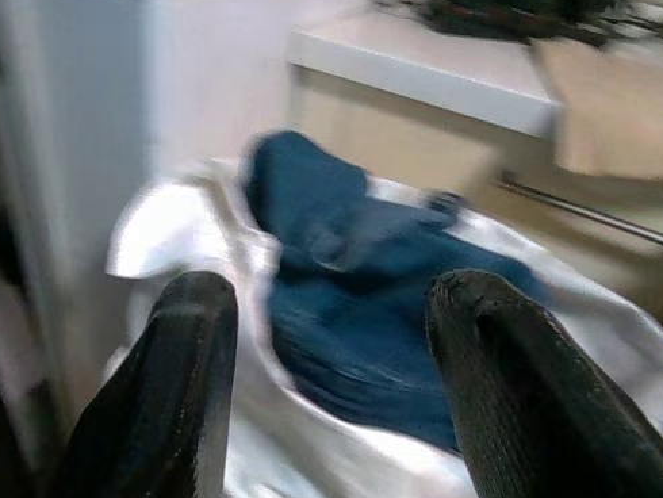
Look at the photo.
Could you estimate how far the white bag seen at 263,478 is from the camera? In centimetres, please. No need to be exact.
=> 30 cm
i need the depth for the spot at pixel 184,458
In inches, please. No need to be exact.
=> 2 in
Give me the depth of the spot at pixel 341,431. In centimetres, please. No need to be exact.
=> 26 cm
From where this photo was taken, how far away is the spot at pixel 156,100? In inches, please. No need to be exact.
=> 16 in
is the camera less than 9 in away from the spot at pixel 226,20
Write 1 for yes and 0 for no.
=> 0
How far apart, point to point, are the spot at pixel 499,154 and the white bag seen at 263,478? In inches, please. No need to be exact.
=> 16 in
